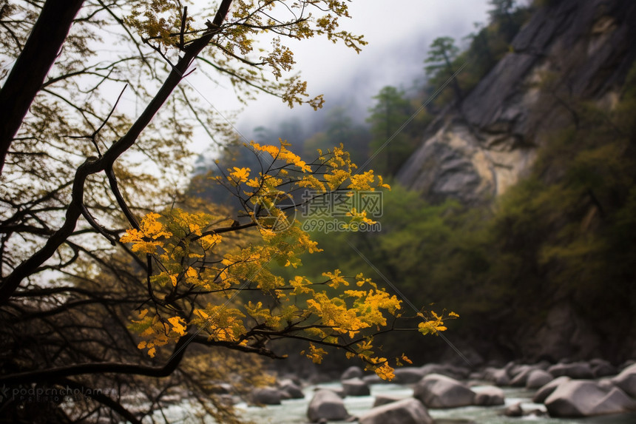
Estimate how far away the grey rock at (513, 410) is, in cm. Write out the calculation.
Edge pixels: (503, 409), (523, 409)
Physical span ≈ 39.4 cm
Span in pixels = 523 - 503 = 20 px
Focal length ≈ 430 px
Distance = focal length · physical span / span in pixels = 430 · 39.4 / 20 = 847.1 cm
